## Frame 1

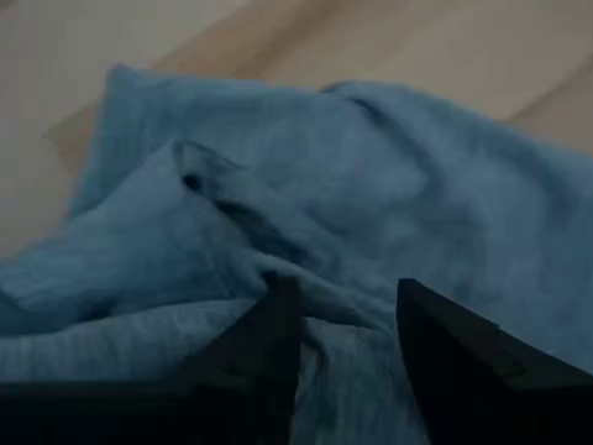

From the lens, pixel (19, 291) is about 11.1 centimeters away.
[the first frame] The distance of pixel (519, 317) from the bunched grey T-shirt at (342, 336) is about 6.2 centimeters.
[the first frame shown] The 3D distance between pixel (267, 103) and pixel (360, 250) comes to 5.7 centimeters.
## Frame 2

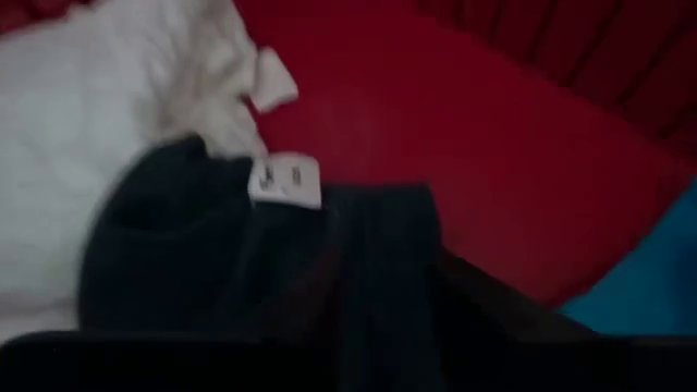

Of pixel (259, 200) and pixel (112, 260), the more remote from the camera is pixel (259, 200).
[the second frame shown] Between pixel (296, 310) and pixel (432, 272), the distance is 4.3 centimeters.
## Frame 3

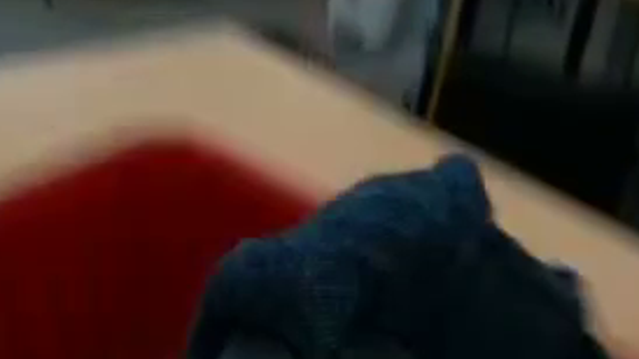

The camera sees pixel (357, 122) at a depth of 106.8 centimeters.
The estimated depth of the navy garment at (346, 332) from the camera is 9.7 centimeters.
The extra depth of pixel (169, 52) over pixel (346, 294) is 115.5 centimeters.
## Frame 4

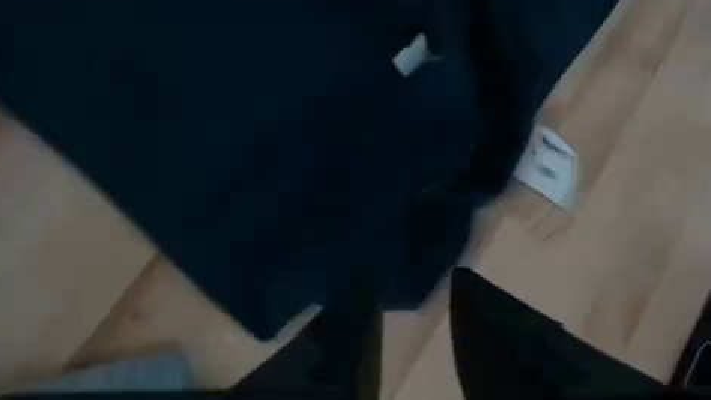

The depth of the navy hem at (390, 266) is 25.3 centimeters.
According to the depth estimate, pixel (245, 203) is 22.5 centimeters from the camera.
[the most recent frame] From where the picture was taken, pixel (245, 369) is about 22.4 centimeters away.
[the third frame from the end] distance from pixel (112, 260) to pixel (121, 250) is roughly 0.5 centimeters
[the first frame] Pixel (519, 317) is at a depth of 13.1 centimeters.
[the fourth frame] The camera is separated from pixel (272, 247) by 23.0 centimeters.
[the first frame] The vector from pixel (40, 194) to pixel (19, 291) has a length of 4.8 centimeters.
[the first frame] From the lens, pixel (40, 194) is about 14.6 centimeters away.
